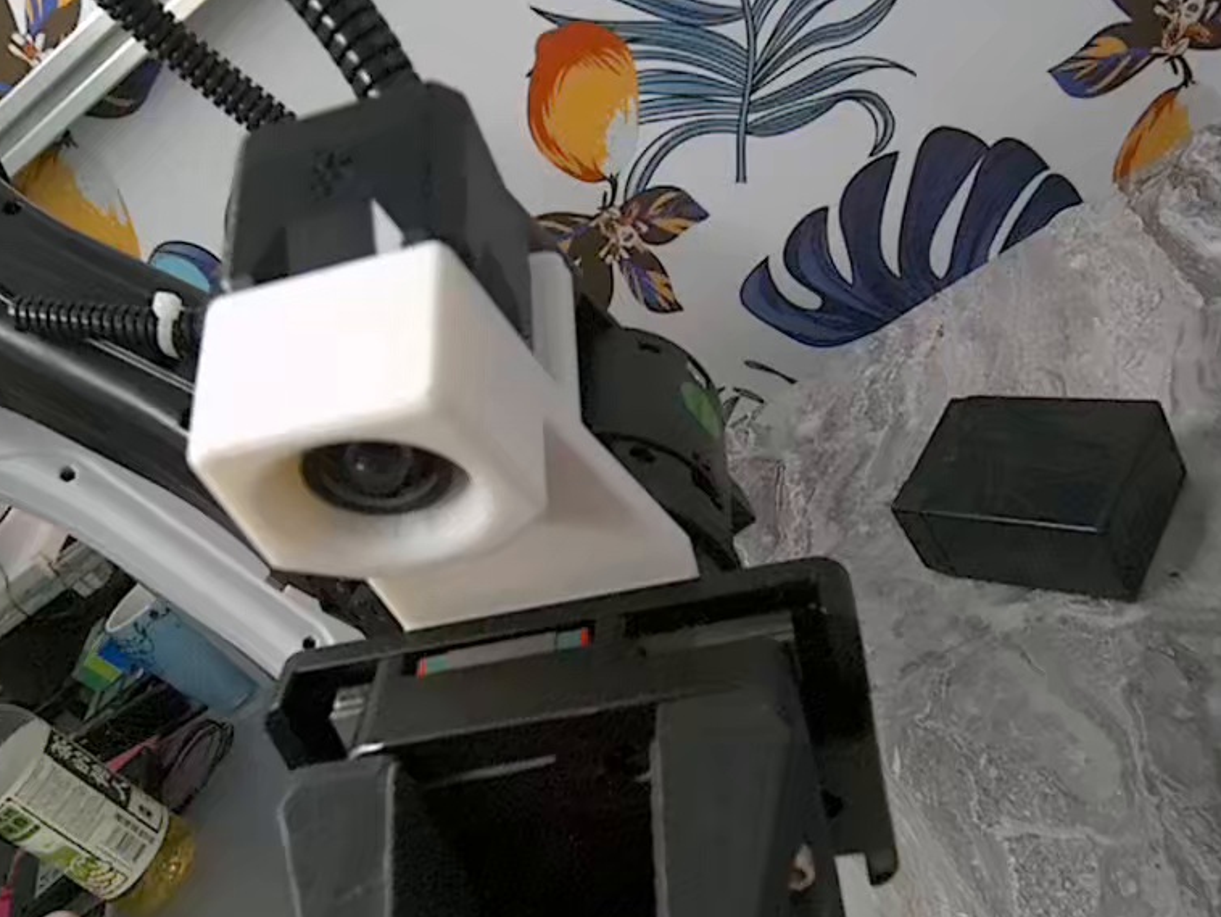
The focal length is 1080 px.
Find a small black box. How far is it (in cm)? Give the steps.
Pixel: (1049, 479)
Edges: (1026, 584), (1052, 399)
Size in pixels = √((1052 - 1026)² + (584 - 399)²) = 187 px
Real size ≈ 7.9 cm
Depth = focal length × real size / size in pixels = 1080 × 7.9 / 187 = 45.6 cm
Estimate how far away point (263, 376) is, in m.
0.117
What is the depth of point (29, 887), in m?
0.805
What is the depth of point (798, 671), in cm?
16.4
